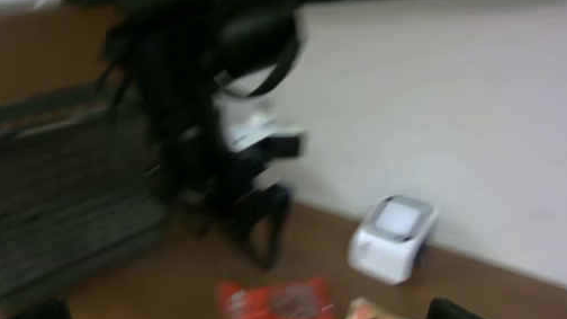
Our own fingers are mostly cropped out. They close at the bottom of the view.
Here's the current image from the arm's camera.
Relative to the hand, does the red snack bag @ 276,311 fall on the left or right? -> Right
Determine if the end effector, advanced 61 cm along its pointing direction, would still be short of the red snack bag @ 276,311. (yes/no) -> No
